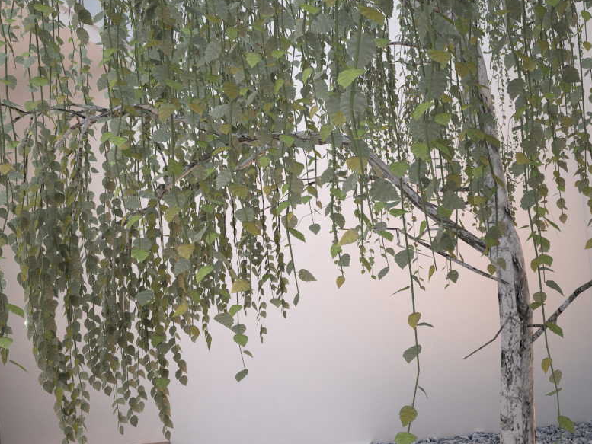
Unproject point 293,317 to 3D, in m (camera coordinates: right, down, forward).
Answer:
(-0.01, 0.61, 4.24)

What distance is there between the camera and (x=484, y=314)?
385cm

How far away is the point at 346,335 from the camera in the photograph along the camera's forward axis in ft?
13.5

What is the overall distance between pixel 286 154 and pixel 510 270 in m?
2.91

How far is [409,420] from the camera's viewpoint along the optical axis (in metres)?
0.84

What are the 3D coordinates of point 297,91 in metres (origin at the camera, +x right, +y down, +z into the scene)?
(0.00, -0.84, 4.36)

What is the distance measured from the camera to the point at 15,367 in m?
4.80

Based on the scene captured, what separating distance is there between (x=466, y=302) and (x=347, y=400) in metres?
0.98

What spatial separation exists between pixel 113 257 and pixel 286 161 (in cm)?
80

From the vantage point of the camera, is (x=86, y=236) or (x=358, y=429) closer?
(x=86, y=236)

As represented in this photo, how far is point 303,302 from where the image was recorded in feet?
13.9

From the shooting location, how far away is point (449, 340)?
3910mm

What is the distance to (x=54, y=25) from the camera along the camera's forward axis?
153 centimetres

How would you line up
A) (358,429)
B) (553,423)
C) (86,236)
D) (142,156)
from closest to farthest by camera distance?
1. (86,236)
2. (142,156)
3. (553,423)
4. (358,429)

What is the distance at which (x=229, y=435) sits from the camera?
4304mm

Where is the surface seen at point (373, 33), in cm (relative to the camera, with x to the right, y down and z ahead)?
(27, -69, 241)

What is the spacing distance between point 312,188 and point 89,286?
369 centimetres

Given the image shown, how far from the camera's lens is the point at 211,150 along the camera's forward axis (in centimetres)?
151

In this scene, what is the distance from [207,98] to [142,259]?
0.45m

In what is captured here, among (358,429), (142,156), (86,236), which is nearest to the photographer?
(86,236)

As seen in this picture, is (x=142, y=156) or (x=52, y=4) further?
(x=142, y=156)

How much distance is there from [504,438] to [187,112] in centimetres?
166

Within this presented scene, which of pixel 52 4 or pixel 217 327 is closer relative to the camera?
pixel 52 4
